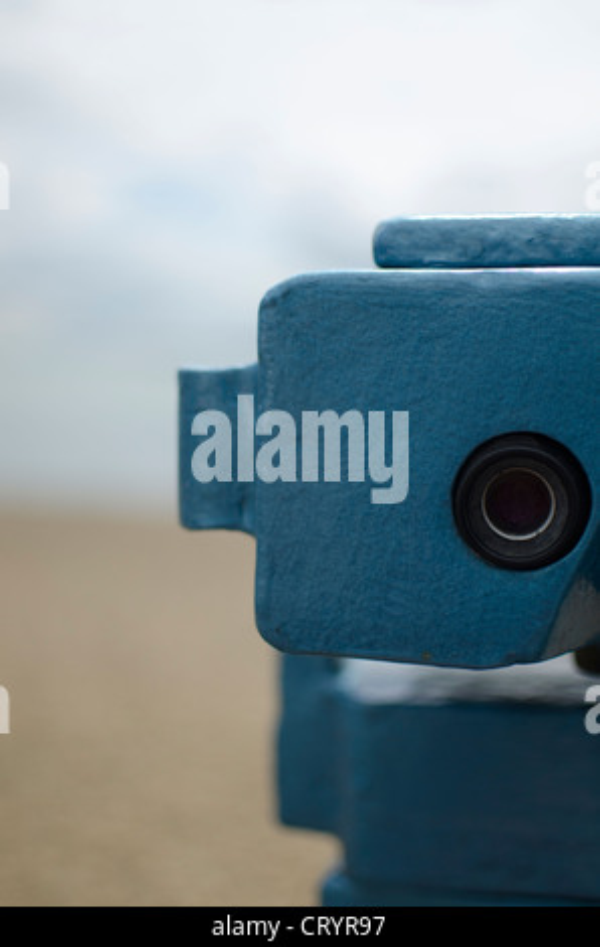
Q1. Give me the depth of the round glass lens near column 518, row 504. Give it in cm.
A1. I'd estimate 50 cm.

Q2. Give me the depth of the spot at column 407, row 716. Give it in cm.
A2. I'd estimate 62 cm.

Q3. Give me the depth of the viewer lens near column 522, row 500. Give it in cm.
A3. I'd estimate 50 cm.

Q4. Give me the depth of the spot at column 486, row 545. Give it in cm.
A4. I'd estimate 51 cm.

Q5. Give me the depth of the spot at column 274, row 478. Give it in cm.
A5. I'd estimate 52 cm.

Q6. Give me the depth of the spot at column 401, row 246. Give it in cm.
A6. I'd estimate 55 cm.

